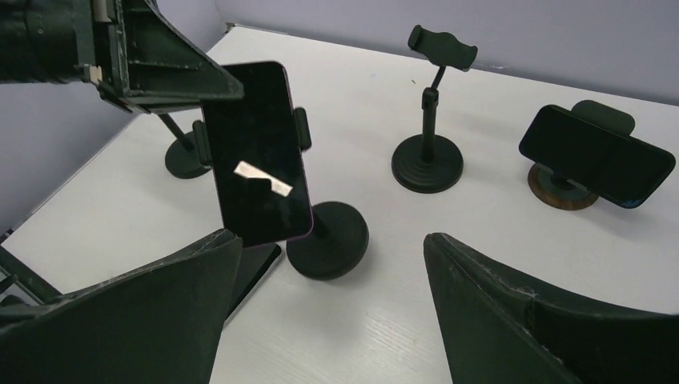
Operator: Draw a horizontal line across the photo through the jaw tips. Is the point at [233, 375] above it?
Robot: no
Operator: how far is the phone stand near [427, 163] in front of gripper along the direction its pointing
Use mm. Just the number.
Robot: 301
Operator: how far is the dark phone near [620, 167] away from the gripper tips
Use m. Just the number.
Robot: 0.416
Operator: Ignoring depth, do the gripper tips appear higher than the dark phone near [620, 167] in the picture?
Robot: no
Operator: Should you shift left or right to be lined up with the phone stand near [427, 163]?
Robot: right
